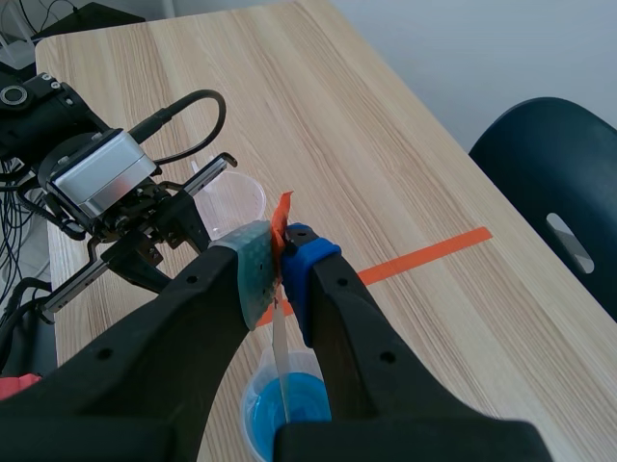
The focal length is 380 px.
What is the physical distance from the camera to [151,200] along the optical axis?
0.925 feet

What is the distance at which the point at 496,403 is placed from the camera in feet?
1.305

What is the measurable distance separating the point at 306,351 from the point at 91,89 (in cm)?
56.5

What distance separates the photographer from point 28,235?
4.113ft

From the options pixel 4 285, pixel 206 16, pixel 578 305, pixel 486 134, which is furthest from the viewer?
pixel 4 285

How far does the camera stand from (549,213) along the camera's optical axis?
0.566 m

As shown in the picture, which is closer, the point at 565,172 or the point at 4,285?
the point at 565,172

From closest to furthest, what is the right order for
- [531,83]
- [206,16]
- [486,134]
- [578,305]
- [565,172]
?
[578,305]
[565,172]
[486,134]
[206,16]
[531,83]

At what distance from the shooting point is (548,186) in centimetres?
56.2

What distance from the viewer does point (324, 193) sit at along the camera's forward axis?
0.539 meters

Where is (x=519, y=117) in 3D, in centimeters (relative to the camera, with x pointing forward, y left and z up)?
(60.4, -33.0, 18.0)

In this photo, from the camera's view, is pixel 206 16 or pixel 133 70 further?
pixel 206 16

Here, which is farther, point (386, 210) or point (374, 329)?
point (386, 210)

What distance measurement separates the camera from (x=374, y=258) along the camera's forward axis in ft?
1.596

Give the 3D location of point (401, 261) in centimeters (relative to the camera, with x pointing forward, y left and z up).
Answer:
(48.5, -11.1, -4.1)

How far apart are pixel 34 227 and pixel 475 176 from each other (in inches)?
54.65

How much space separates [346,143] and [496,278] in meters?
0.294

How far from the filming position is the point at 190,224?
303 mm

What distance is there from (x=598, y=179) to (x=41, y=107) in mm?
639

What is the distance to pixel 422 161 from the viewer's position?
587 millimetres

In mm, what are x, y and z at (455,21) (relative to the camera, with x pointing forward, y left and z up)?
(961, -363, 536)

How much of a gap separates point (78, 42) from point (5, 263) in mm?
879

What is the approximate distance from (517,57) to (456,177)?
1.914ft
